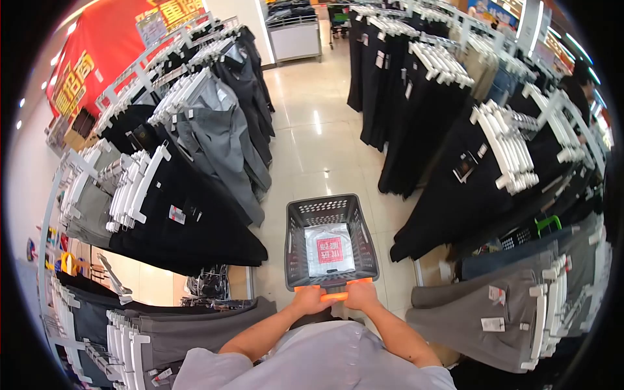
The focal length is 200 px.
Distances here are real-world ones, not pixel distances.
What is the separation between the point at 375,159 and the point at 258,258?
1.287m

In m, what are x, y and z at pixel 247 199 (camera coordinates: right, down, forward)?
(-0.435, 0.027, 1.285)

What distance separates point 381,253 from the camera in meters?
1.356

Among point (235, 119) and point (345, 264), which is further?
point (345, 264)

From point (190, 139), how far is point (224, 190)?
392mm

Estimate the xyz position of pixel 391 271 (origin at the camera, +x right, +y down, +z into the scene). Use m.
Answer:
(0.551, 0.533, 1.262)

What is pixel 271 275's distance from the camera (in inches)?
55.36

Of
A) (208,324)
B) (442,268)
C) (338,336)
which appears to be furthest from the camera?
(442,268)

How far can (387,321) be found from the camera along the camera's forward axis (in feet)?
1.198

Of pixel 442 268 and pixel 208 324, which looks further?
pixel 442 268

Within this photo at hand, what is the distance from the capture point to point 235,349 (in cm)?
30.2

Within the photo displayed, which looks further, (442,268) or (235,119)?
(442,268)

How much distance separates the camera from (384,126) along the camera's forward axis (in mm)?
1542

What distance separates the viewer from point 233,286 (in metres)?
1.290

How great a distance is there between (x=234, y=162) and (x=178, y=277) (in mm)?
1182

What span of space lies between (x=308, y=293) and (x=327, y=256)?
83.5 centimetres

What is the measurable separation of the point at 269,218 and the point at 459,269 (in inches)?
61.38

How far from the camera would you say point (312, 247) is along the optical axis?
4.434ft

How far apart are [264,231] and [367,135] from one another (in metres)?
1.250

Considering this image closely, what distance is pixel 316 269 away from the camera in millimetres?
1285

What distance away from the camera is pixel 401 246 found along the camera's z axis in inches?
50.29

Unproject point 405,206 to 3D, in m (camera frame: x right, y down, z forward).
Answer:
(0.749, 0.083, 1.502)

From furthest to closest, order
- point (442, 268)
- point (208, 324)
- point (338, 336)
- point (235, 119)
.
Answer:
point (442, 268) > point (235, 119) > point (208, 324) > point (338, 336)
